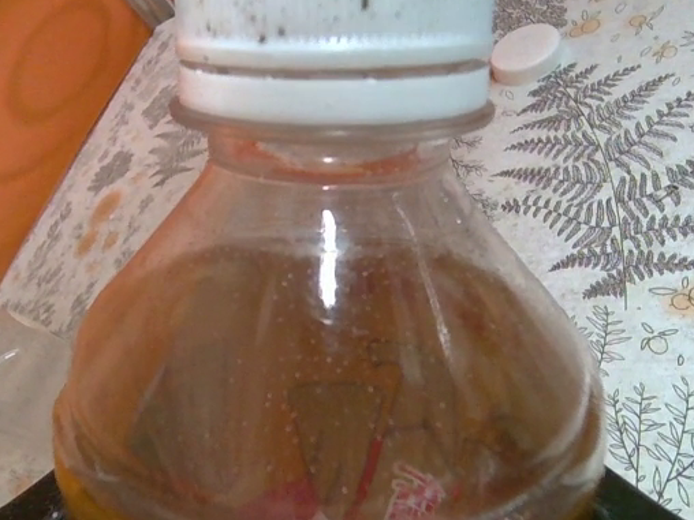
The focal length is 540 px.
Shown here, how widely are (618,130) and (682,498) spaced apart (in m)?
0.16

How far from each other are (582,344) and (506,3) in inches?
9.86

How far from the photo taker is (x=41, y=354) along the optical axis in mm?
261

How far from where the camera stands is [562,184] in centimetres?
25.7

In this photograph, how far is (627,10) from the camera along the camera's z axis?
0.30 metres

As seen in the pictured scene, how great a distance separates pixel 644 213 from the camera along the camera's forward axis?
229 mm

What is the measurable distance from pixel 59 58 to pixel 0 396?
546 mm

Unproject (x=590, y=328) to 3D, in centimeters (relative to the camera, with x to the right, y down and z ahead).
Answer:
(9.5, 2.7, 21.4)

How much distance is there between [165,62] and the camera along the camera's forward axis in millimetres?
625

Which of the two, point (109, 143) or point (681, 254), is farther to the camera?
point (109, 143)

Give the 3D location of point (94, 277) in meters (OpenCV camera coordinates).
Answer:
(-0.207, 0.015, 0.426)

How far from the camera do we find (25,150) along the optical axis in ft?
1.95

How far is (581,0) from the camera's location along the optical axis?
322 mm

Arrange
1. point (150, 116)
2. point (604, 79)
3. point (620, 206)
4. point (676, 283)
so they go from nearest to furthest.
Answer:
point (676, 283)
point (620, 206)
point (604, 79)
point (150, 116)

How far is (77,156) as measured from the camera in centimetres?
60.2

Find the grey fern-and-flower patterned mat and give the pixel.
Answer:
(645, 195)

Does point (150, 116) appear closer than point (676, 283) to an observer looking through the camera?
No

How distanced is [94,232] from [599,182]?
0.41m
